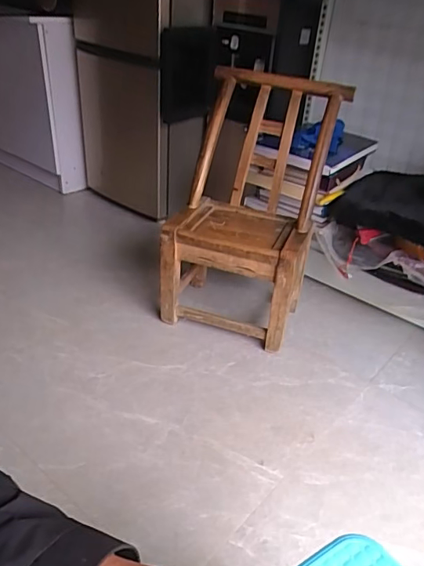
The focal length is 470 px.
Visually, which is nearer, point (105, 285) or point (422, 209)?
point (422, 209)

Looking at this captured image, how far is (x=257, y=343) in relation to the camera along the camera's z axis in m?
1.431

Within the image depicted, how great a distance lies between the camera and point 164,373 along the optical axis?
1.291 meters

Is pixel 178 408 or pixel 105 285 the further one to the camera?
pixel 105 285

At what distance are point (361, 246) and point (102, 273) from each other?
917 millimetres

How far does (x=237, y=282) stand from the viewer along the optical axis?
5.594 feet

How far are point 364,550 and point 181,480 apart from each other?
0.640m

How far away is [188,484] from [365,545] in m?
0.628

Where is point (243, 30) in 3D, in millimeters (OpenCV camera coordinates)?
(105, -829, 1653)

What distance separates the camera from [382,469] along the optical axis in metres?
1.058

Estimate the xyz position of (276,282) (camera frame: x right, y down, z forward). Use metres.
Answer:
(0.172, 0.002, 1.256)

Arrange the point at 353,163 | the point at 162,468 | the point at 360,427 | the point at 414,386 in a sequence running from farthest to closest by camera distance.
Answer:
the point at 353,163 → the point at 414,386 → the point at 360,427 → the point at 162,468

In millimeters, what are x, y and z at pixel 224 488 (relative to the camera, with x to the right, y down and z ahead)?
(27, 451, 983)

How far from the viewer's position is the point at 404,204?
1.453 m

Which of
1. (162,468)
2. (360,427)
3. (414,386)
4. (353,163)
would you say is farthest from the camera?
(353,163)

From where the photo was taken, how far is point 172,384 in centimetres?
126.2

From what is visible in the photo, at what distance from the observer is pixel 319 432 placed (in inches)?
44.79

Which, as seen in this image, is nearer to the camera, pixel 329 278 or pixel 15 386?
pixel 15 386

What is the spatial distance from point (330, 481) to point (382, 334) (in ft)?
2.147

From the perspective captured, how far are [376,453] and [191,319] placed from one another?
0.669 metres

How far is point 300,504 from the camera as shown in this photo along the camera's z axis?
37.25 inches

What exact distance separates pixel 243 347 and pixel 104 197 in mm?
1243

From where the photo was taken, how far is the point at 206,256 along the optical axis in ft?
4.367
